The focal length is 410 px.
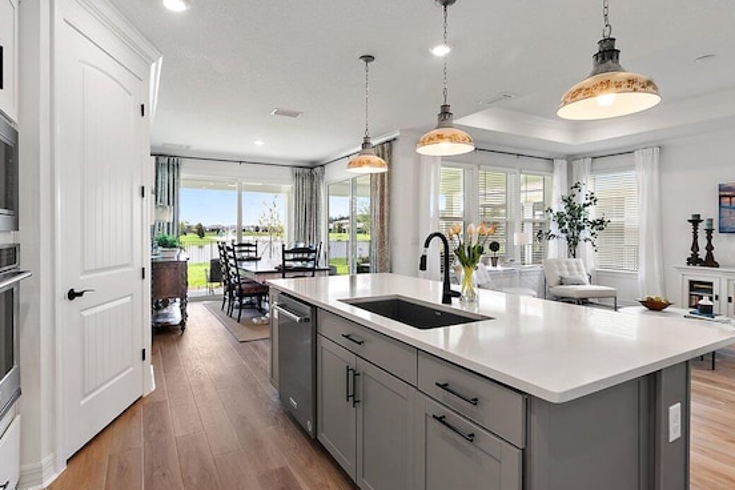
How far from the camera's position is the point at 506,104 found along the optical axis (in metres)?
5.08

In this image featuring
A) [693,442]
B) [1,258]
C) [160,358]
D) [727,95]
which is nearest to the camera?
[1,258]

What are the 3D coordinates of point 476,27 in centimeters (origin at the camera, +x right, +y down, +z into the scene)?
(76, -153, 289)

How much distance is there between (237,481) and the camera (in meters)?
2.10

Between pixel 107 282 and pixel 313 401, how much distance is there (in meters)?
1.50

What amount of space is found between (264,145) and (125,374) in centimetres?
467

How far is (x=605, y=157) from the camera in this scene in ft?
23.3

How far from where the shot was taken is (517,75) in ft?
12.5

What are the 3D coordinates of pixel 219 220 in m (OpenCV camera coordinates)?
(-2.88, -0.48, 7.75)

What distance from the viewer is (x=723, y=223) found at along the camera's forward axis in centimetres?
571

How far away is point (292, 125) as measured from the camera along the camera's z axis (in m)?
5.47

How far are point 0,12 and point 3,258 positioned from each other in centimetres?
107

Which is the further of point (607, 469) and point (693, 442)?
point (693, 442)

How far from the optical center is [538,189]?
747 centimetres

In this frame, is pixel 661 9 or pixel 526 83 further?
pixel 526 83

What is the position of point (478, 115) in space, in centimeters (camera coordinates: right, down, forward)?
(145, -170, 541)

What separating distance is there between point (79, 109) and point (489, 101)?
3.84 meters

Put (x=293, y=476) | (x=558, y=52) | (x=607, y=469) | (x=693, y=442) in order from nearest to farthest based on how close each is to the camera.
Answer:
(x=607, y=469), (x=293, y=476), (x=693, y=442), (x=558, y=52)

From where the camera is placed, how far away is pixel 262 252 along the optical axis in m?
8.22

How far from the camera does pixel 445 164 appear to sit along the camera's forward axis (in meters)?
6.38

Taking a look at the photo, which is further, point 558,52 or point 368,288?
point 558,52

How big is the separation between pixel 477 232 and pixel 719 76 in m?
3.98

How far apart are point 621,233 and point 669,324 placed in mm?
5826
